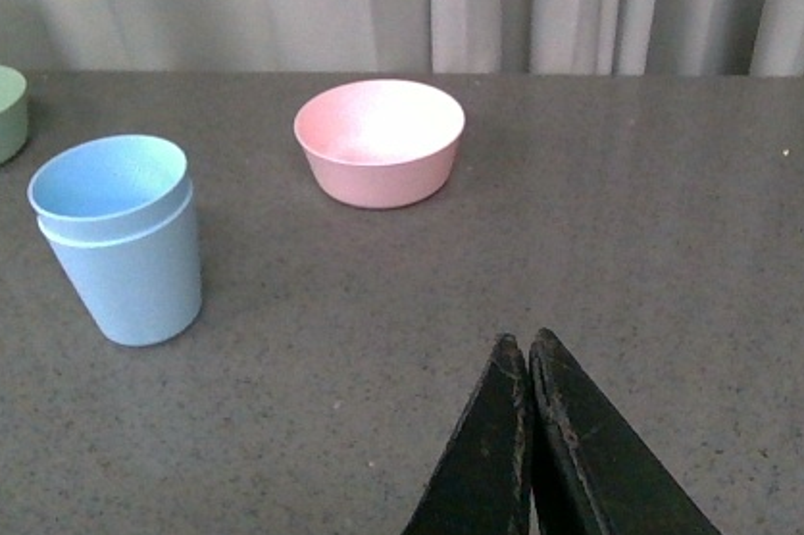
[request] Determine the length of the cup at pixel 87,191. (Unit: mm) No need to be exact. Spell it out.
[reply] One hundred fifteen millimetres.
[request] The cup at pixel 87,191 — depth (mm)? No need to be exact. Spell it out.
[reply] Four hundred seventeen millimetres.
